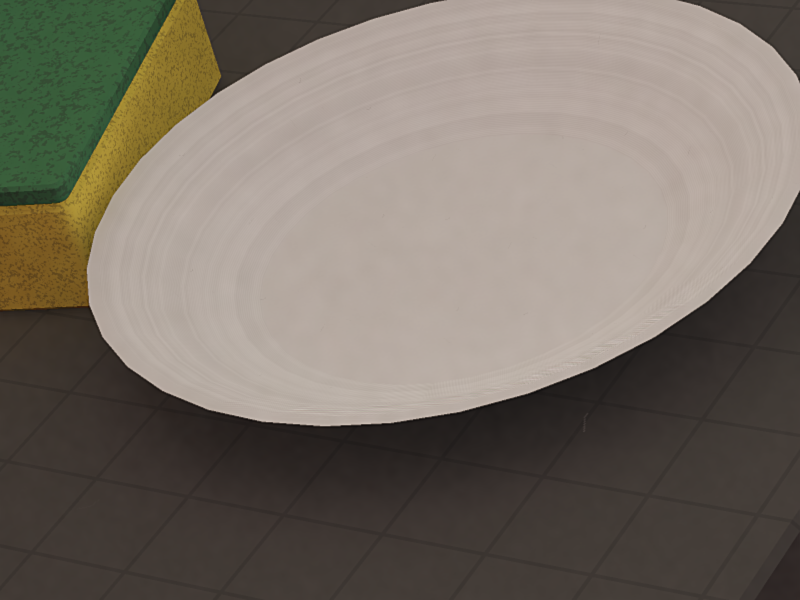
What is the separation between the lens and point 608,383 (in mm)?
817

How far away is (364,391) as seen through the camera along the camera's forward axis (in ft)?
2.710

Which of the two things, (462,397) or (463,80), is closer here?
(462,397)

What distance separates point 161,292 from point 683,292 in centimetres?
13.8

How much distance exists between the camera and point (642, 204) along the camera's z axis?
0.866m

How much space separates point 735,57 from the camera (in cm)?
87.8

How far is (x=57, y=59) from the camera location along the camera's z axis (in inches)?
36.40

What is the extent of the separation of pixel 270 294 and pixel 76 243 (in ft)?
0.171

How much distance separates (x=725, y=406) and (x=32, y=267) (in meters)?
0.196

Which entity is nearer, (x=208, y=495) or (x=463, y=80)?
(x=208, y=495)

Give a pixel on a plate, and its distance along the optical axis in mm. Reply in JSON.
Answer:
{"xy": [447, 208], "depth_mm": 886}

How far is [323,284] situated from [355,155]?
0.053m

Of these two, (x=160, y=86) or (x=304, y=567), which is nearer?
(x=304, y=567)

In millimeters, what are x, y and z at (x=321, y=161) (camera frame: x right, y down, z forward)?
(-21, -36, 911)

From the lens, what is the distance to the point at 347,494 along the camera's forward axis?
807 millimetres

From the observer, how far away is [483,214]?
0.880 metres

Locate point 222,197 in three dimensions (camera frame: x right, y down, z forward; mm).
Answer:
(-46, -27, 900)

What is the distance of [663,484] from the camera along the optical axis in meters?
0.781
